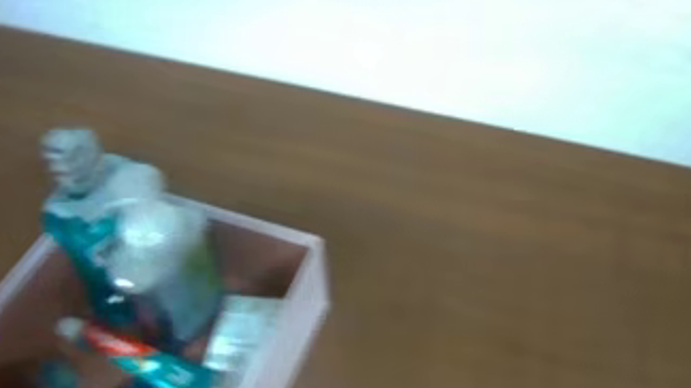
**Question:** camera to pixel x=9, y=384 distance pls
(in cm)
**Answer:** 54.4

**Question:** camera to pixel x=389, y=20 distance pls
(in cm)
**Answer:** 69.6

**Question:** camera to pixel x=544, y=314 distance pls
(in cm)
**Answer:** 57.8

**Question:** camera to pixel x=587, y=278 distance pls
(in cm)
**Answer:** 60.0

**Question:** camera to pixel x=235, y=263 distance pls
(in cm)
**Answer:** 60.0

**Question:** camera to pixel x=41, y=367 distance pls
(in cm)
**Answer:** 56.4

